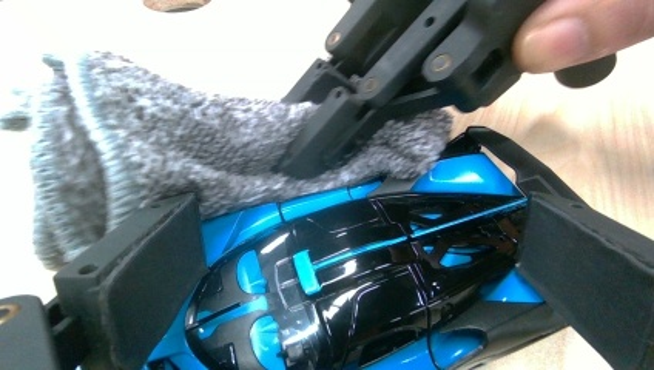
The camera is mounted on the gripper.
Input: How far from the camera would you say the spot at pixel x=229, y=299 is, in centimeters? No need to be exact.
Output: 9 centimeters from the camera.
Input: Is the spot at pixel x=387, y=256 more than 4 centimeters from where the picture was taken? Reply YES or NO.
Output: YES.
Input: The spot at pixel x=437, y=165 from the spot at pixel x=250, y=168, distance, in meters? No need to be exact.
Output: Just about 0.06 meters.
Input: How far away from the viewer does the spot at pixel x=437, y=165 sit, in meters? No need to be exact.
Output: About 0.11 meters from the camera.
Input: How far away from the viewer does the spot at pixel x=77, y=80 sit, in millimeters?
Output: Its depth is about 82 millimeters.
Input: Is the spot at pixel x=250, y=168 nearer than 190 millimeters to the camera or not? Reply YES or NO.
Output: YES.
